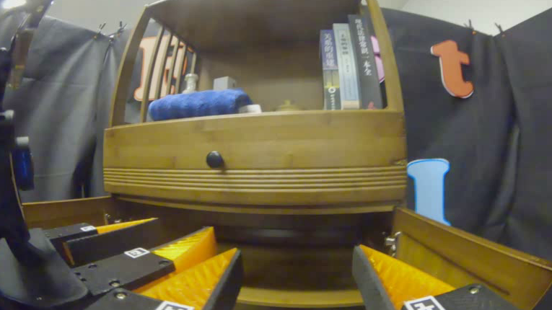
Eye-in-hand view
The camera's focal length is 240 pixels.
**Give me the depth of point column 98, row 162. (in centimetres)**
71.2 cm

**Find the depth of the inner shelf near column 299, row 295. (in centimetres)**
37.2 cm

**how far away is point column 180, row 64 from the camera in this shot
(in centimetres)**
66.0 cm

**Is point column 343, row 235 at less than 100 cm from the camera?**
Yes

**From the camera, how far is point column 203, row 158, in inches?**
12.9 in

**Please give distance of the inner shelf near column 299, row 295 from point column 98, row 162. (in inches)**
34.1 in

